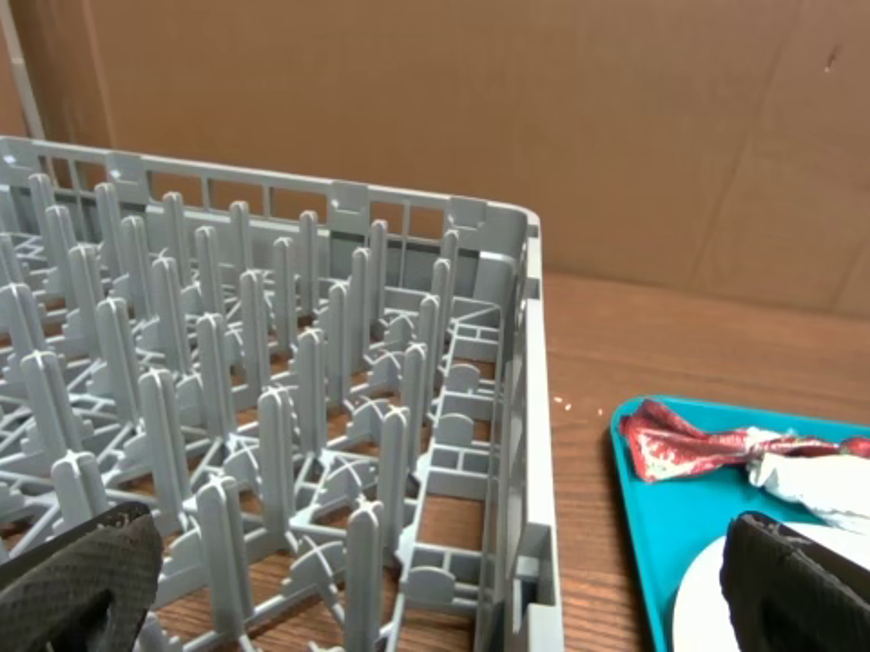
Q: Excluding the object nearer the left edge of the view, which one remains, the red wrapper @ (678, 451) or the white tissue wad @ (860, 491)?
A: the white tissue wad
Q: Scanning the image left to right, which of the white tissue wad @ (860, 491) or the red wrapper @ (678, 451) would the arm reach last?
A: the white tissue wad
